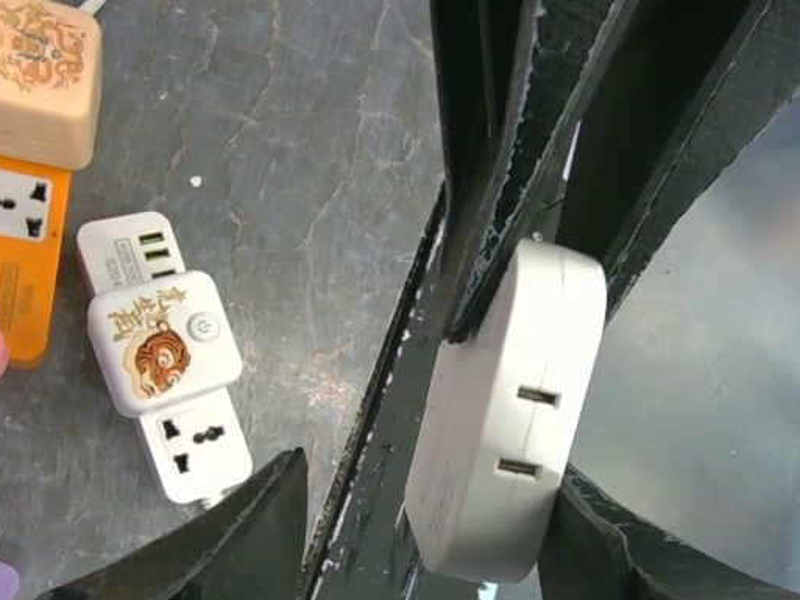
the tan cube adapter at x=25, y=42 / the white power strip at x=512, y=377 distance (m):
0.305
the white power strip at x=512, y=377 longest visible dimension (m):
0.060
